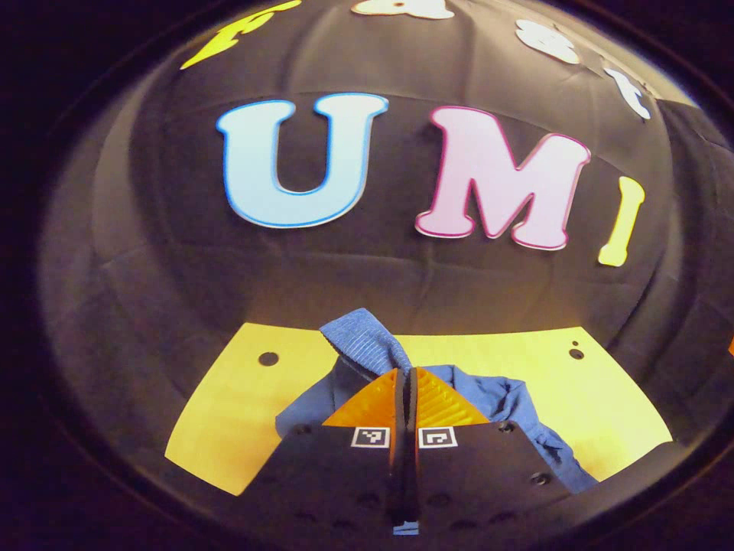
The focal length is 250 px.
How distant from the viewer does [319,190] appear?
0.43m

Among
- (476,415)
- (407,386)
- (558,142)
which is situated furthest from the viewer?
(558,142)

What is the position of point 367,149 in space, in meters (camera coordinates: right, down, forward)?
(-0.007, -0.250, 0.379)

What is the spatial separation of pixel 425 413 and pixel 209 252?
0.60 m

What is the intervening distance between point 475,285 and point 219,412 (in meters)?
0.68

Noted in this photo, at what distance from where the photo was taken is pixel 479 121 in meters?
0.31

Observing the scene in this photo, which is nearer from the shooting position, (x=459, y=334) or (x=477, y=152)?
(x=477, y=152)

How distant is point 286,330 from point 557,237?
2.367 feet

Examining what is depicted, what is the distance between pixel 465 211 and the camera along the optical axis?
418mm

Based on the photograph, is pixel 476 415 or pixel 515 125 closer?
pixel 476 415

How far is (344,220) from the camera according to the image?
0.47 meters

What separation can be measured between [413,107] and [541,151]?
25.1 cm

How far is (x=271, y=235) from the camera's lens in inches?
19.41

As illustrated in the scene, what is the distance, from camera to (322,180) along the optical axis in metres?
0.42

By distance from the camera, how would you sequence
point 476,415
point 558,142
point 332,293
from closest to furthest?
point 476,415, point 558,142, point 332,293

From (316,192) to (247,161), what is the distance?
0.551 ft

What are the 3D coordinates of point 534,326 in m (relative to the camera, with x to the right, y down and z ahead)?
(0.471, 0.166, 0.565)

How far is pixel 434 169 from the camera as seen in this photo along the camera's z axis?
385 mm

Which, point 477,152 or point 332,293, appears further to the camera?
point 332,293

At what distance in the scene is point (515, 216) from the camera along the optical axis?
0.40 metres

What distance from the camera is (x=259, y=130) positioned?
35.7 centimetres

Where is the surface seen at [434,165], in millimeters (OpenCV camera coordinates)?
(112, -222, 381)

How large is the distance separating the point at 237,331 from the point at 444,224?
0.65m
